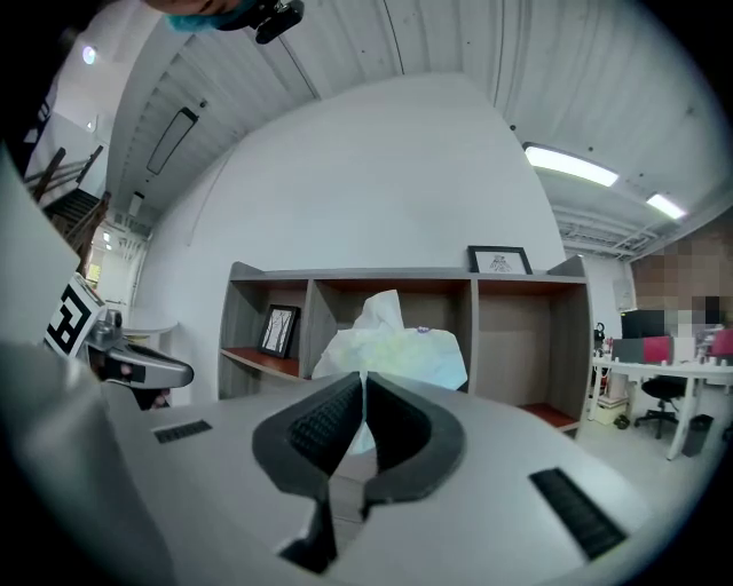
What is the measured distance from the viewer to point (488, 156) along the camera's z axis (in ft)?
1.417

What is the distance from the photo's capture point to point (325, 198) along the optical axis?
1.870 feet

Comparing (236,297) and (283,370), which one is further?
(236,297)

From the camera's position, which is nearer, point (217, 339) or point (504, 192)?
point (504, 192)

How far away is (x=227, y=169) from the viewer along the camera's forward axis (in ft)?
3.388

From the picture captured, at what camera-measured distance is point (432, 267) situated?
1.365ft

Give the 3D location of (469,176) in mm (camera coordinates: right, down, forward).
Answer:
(317, -354, 437)

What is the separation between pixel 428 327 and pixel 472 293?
0.154 metres

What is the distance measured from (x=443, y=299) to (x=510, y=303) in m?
0.162

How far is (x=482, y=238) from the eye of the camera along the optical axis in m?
0.392

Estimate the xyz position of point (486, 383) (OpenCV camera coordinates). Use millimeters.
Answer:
(269, 212, 318)

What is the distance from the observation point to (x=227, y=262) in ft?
2.215

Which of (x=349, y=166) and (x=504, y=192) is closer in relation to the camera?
(x=504, y=192)

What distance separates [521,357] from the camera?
0.305 meters

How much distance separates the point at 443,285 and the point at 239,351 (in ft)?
1.785

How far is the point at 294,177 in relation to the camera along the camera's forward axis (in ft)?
2.179

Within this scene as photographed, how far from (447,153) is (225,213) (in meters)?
1.170
